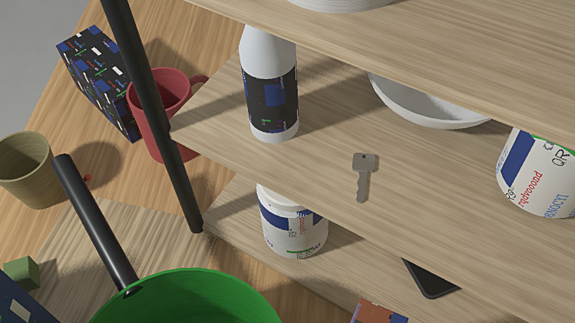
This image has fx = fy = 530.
<question>What is the depth value of the bottle seen at (269,84)?</question>
<answer>around 42.7 centimetres</answer>
<question>Checking: how far is the key seen at (362,170) from my camera right now?</question>
<answer>around 46.3 centimetres</answer>
<question>Say which is more distant from the camera: the cube seen at (24,272) or the box seen at (101,77).</question>
<answer>the box</answer>
<question>does the spot at (229,318) sit closer to the lens than the spot at (146,142) does</question>
<answer>yes</answer>
<question>Depth estimate for the spot at (409,281), please.</question>
<answer>around 59.8 centimetres</answer>
